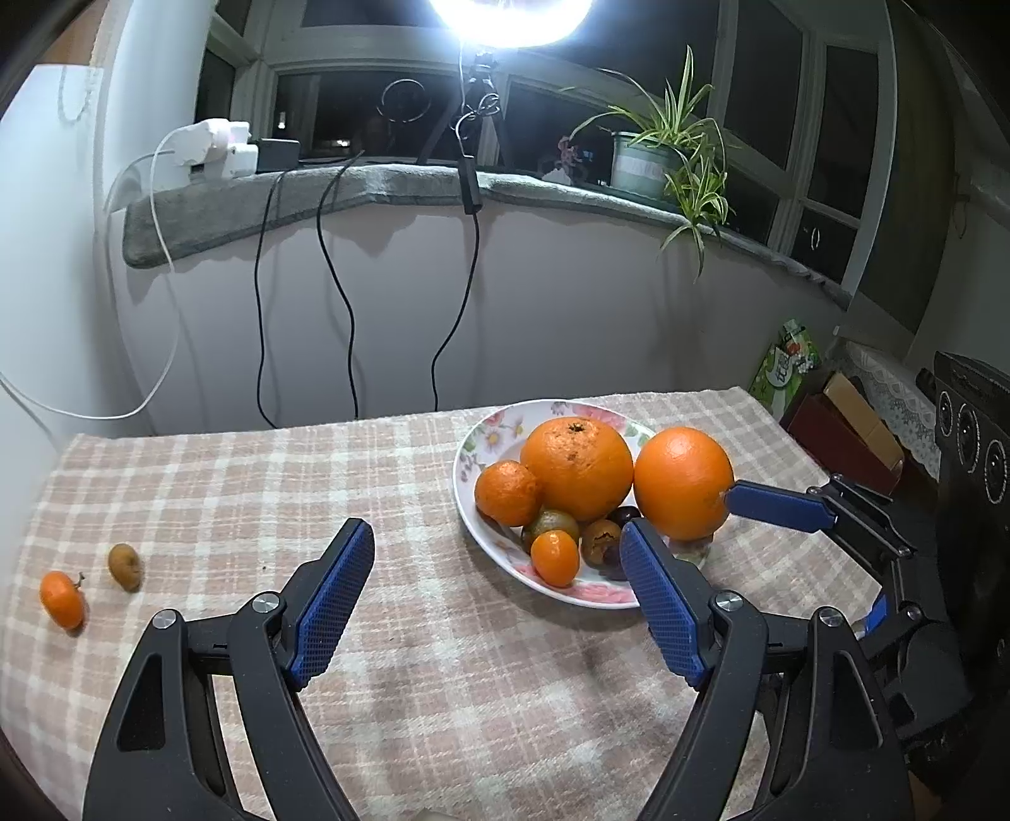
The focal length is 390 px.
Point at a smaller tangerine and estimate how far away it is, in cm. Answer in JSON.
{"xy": [555, 551], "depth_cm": 18.0}
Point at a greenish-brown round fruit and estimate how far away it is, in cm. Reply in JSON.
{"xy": [552, 520], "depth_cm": 20.7}
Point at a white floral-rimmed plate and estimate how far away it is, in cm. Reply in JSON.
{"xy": [499, 437], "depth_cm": 27.4}
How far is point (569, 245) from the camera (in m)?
0.454
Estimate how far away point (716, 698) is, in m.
0.044
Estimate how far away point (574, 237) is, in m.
0.447
